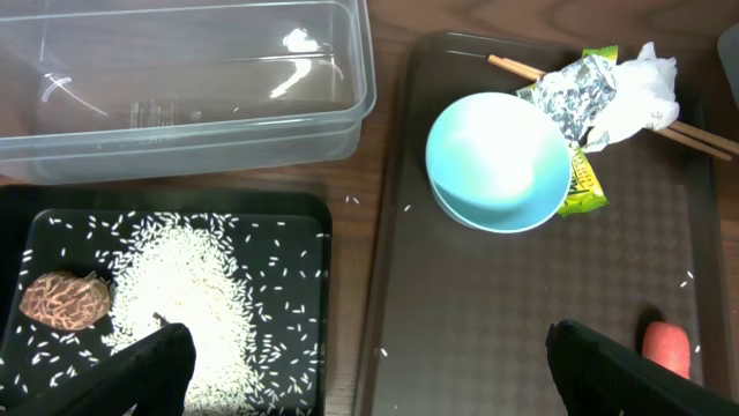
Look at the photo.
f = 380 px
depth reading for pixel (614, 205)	13.6 in
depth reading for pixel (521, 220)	12.2 in
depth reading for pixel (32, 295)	11.2 in
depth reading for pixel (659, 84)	13.8 in
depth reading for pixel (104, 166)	11.1 in
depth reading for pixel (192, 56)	14.2 in
